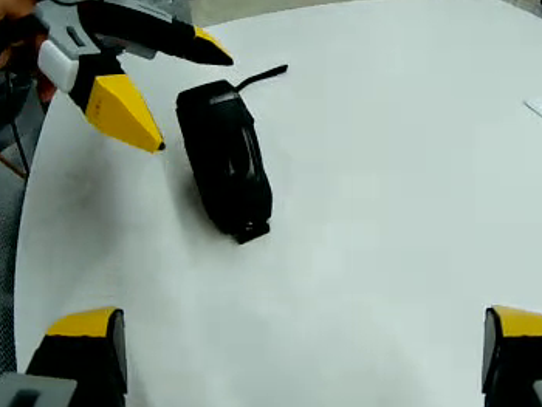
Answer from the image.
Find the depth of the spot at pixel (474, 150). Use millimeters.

Estimated at 262 mm.

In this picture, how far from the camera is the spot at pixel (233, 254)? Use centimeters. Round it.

Depth: 22 cm.

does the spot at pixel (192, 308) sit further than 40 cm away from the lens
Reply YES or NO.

NO

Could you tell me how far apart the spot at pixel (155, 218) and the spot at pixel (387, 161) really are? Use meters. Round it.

Close to 0.20 m.

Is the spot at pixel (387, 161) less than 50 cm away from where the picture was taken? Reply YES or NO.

YES

